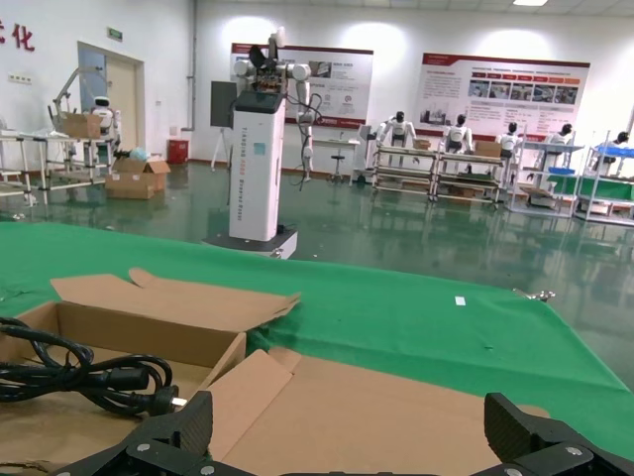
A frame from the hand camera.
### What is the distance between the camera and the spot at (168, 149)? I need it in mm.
Approx. 6890 millimeters.

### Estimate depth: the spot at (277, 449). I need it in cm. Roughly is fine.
Approx. 33 centimeters.

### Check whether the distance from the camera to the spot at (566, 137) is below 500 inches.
Yes.

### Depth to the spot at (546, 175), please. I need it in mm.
Approx. 5332 millimeters.

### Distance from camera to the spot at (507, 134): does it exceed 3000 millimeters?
Yes.

